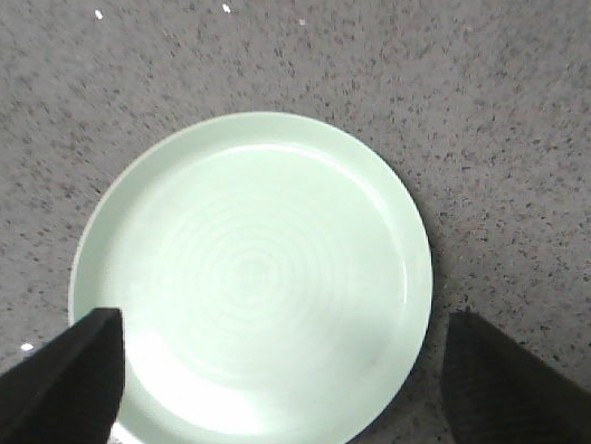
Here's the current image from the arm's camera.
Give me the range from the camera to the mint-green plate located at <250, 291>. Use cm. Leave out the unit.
29.7
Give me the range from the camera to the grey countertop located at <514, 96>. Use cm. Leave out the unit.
32.1
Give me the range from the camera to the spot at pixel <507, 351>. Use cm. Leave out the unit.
9.9
